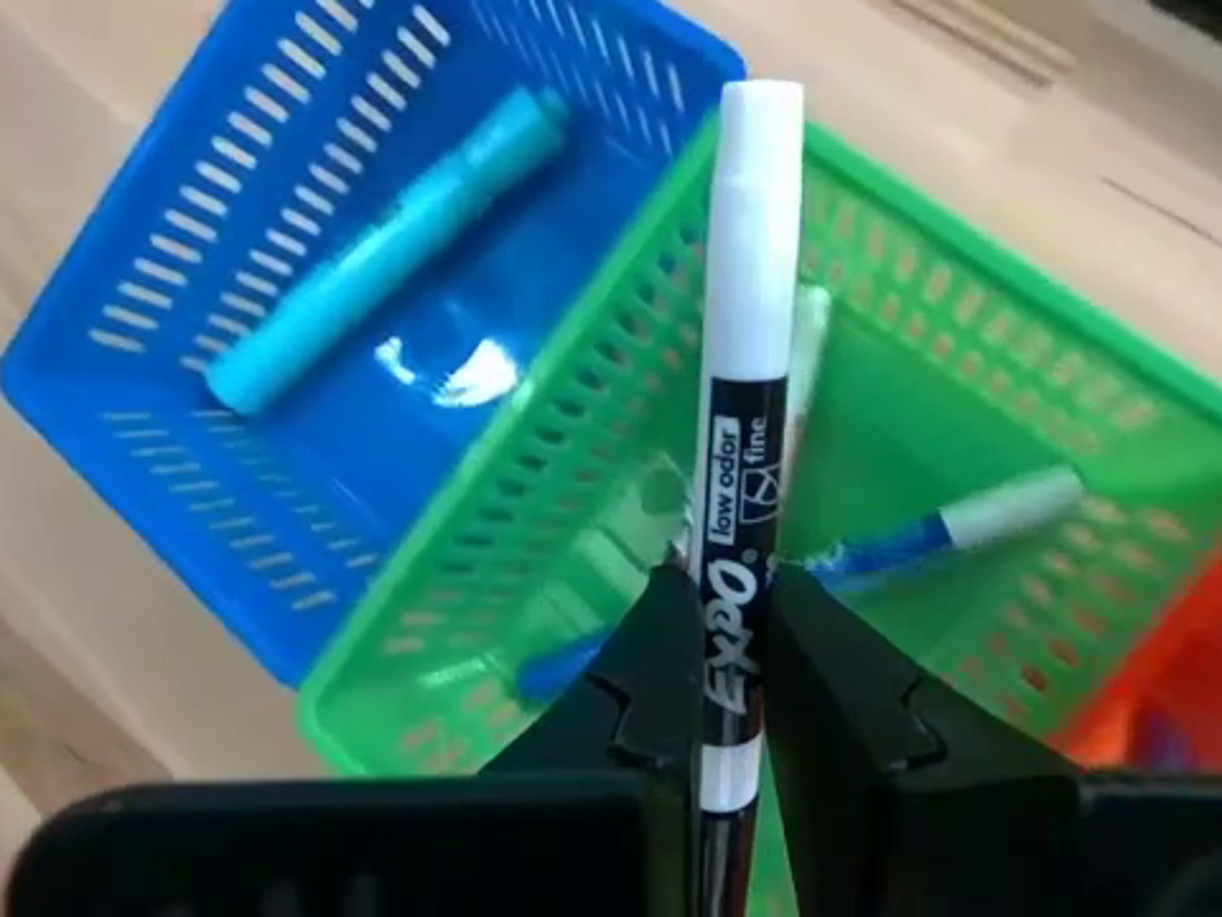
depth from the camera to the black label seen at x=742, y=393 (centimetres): 8.6
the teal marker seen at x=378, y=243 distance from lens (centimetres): 21.3
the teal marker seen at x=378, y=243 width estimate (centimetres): 1.5
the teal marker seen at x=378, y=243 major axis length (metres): 0.121
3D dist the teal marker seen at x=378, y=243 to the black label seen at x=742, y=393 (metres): 0.158
